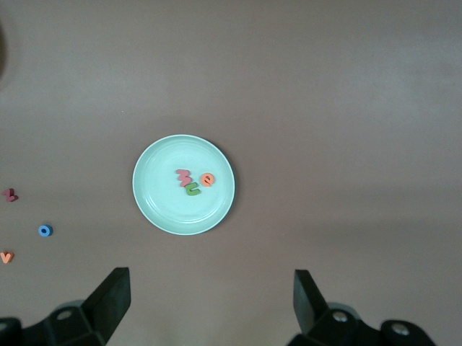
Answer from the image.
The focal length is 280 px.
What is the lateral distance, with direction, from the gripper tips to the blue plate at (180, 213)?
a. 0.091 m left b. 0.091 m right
a. 0.091 m left

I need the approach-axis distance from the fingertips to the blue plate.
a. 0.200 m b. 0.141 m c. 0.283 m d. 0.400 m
d. 0.400 m

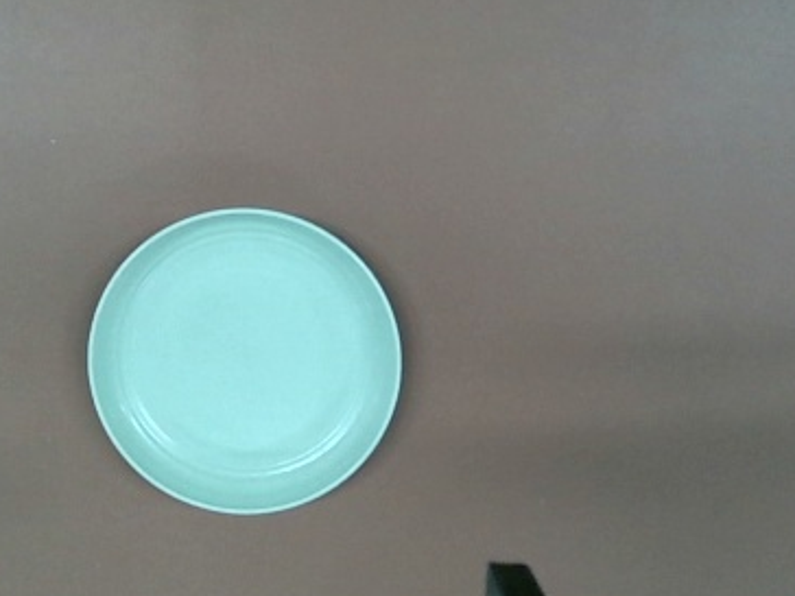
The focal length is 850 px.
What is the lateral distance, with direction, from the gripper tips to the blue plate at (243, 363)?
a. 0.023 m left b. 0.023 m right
a. 0.023 m left

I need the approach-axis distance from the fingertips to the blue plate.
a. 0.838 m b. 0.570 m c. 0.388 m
c. 0.388 m

